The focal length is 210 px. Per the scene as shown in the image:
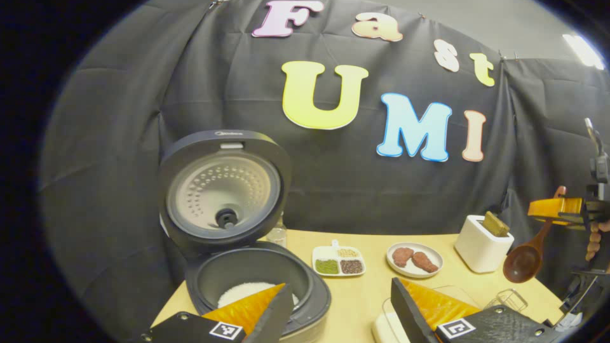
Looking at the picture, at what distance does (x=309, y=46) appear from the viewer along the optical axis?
0.712m

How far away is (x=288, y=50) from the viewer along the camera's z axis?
2.355 ft

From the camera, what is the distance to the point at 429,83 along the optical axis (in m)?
0.720

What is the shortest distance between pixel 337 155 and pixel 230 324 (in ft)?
2.507

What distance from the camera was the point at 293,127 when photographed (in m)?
0.780

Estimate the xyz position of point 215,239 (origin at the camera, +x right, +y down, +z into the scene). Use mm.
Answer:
(-186, 149, 360)

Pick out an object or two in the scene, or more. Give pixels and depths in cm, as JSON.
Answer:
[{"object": "white lidded box", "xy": [391, 336], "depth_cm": 22.8}]

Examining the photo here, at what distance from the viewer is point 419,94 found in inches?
28.94

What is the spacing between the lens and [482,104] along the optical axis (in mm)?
714

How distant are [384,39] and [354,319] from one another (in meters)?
1.167

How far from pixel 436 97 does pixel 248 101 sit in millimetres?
825

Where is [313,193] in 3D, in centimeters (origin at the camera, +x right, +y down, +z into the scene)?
(3.4, 10.2, 82.9)

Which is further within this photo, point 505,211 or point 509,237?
point 505,211

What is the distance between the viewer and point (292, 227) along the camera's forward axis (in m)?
0.860

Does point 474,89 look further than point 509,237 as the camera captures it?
Yes

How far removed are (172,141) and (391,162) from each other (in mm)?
977

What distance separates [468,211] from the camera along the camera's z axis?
2.747 feet

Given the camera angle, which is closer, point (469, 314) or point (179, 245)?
point (469, 314)
